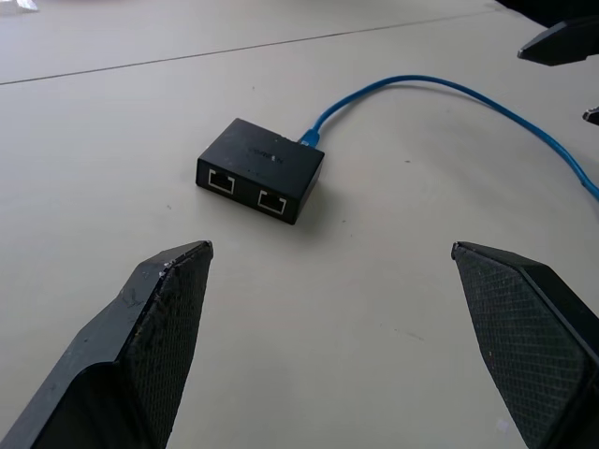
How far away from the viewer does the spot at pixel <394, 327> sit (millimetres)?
157 mm
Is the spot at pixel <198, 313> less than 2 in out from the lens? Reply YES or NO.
NO
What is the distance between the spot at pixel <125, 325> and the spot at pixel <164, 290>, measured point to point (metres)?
0.010 m
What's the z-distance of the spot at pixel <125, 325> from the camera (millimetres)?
61 mm
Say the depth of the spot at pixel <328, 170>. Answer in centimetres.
22.2 cm
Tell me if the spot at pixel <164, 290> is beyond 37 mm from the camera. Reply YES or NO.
YES
